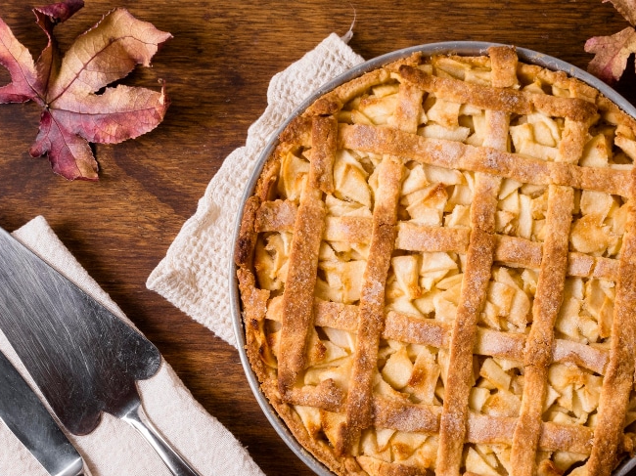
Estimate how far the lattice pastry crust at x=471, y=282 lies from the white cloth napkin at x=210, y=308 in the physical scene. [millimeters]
Approximately 155 millimeters.
